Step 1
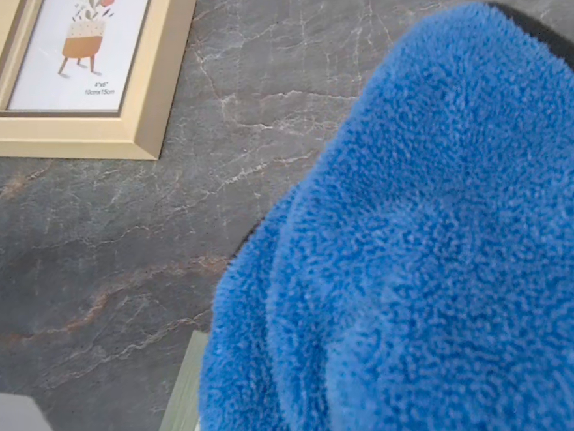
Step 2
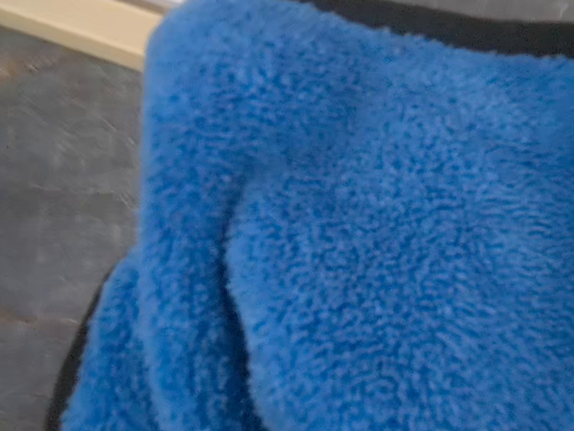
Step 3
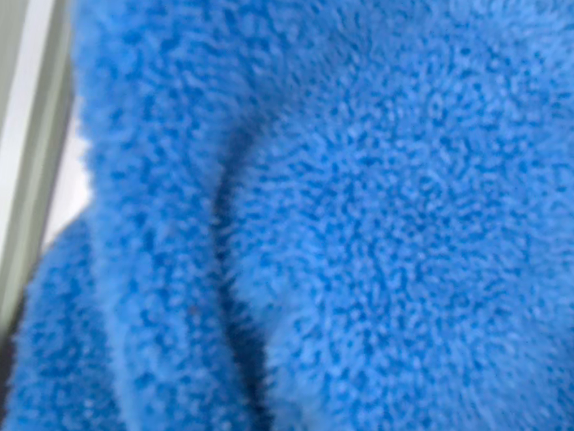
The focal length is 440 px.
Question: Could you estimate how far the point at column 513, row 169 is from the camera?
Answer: 7.2 cm.

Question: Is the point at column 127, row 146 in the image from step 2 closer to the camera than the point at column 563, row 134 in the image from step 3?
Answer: No.

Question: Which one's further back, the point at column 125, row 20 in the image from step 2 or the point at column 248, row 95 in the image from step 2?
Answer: The point at column 125, row 20 in the image from step 2.

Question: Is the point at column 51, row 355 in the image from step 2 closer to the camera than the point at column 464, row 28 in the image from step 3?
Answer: No.

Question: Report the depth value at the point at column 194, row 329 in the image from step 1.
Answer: 27.5 cm.

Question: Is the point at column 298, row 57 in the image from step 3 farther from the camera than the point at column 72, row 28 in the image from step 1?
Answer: No.

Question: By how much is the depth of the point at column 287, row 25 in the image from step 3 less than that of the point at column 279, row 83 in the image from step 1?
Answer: 23.3 cm.

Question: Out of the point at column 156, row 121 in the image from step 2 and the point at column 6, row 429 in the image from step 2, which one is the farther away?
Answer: The point at column 6, row 429 in the image from step 2.

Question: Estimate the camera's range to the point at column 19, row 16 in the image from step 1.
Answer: 40.1 cm.

